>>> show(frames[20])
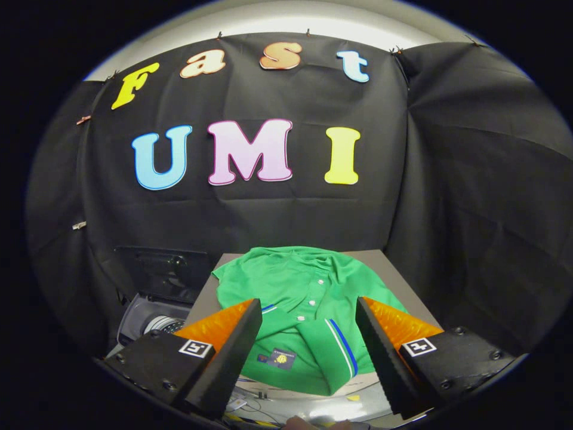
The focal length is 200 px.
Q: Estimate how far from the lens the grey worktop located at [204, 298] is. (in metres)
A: 0.308
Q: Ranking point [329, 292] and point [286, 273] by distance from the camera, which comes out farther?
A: point [286, 273]
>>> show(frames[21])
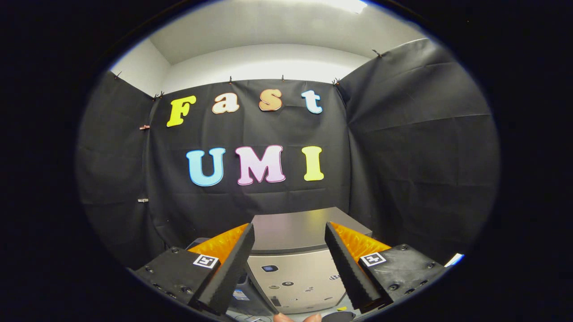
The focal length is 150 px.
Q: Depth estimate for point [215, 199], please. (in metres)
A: 0.893
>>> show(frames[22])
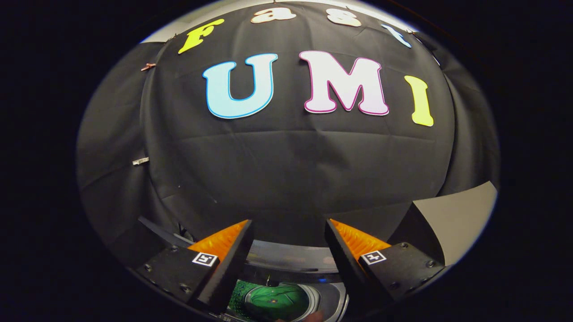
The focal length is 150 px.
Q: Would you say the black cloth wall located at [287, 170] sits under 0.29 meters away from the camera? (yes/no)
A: no
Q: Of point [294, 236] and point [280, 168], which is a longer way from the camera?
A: point [294, 236]
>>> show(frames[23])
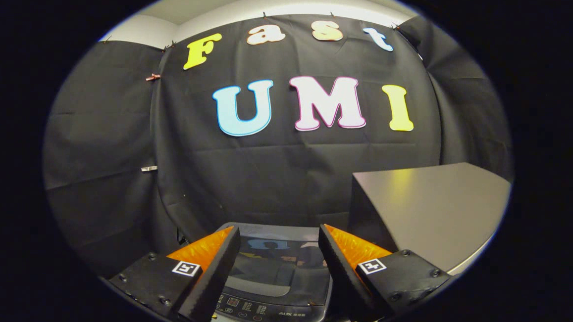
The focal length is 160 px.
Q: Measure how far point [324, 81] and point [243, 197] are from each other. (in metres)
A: 0.714
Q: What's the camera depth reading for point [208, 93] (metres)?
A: 0.692
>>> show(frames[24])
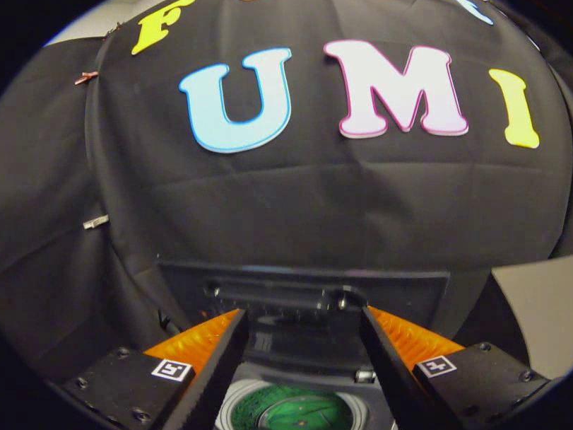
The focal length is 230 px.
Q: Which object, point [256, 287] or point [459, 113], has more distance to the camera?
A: point [459, 113]
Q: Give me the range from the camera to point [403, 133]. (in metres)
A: 0.482
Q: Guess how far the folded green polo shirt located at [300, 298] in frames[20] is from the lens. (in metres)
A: 0.298
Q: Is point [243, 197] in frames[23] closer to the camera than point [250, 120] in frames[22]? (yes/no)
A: no
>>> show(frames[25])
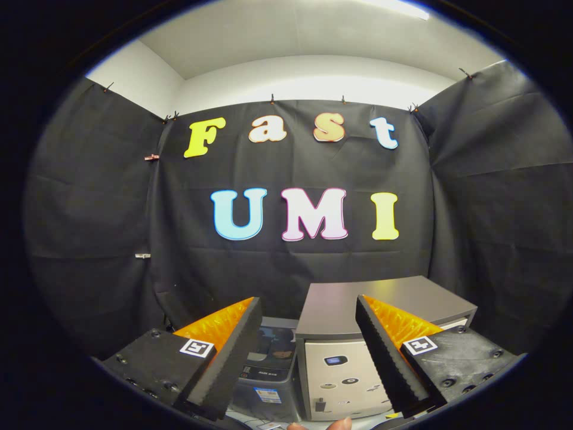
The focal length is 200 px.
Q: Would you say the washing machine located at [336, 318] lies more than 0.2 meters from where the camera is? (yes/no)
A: yes
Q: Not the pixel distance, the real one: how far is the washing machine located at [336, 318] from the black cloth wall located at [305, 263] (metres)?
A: 0.616
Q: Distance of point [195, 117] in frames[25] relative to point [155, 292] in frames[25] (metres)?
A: 1.376
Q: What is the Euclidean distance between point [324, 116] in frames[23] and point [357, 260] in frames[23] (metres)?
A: 0.653
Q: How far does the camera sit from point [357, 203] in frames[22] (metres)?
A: 0.540
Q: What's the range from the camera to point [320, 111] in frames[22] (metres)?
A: 0.456
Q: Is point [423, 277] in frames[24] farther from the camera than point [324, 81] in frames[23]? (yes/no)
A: no
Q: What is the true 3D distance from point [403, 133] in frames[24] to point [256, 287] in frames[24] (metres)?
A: 0.509
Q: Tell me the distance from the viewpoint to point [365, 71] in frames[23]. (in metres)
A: 0.620
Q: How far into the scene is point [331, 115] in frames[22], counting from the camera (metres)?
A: 0.458
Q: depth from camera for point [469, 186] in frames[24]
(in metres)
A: 0.479
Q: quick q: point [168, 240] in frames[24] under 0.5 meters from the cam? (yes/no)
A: no
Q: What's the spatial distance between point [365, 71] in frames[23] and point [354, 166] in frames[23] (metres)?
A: 0.552
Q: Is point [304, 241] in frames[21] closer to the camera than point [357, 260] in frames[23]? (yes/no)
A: no
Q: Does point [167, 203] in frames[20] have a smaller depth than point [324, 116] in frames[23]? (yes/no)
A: no
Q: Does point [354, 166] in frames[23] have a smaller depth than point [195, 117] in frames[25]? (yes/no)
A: yes
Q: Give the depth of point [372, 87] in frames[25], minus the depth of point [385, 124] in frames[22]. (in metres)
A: 0.678
